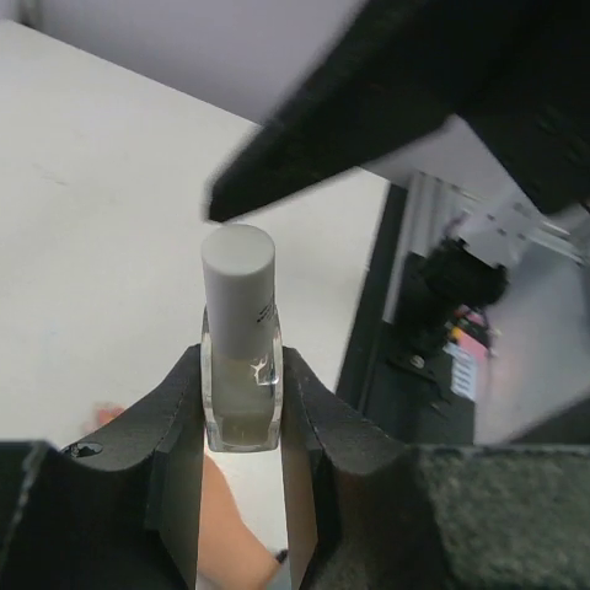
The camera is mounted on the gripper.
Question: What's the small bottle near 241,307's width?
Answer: 0.8 inches

